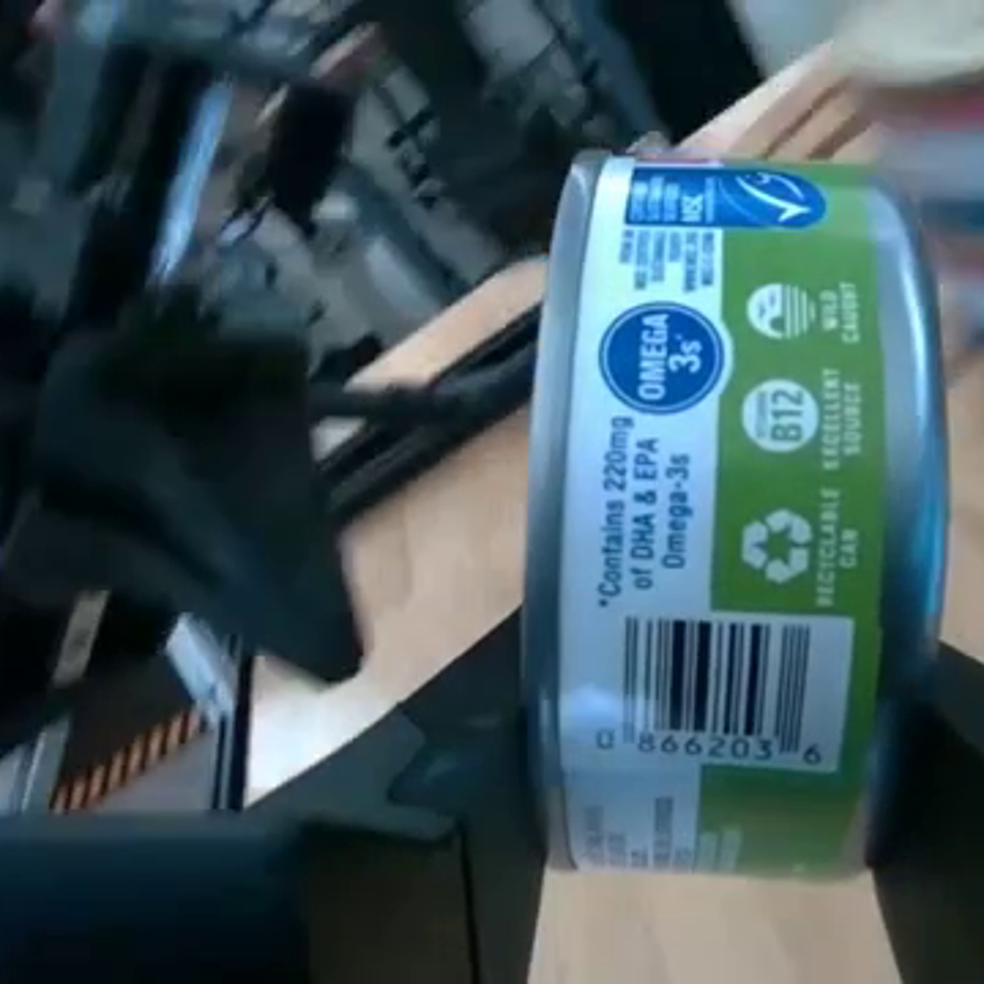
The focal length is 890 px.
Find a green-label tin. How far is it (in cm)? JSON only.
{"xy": [728, 507], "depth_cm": 7.5}
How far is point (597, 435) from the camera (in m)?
0.077
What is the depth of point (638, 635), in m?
0.077
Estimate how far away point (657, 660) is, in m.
0.077
